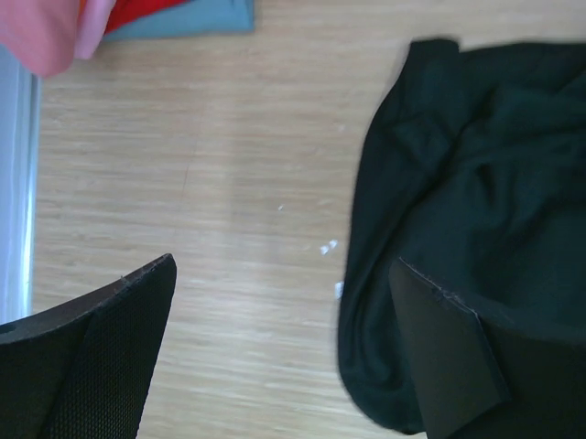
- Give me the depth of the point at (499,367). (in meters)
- 0.074 m
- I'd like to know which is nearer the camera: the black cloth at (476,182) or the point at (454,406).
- the point at (454,406)
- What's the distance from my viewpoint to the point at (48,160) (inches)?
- 15.6 in
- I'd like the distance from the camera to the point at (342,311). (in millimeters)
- 344 mm
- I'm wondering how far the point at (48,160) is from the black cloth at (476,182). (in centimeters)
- 44.5 cm
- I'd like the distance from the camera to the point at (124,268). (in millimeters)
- 384 mm
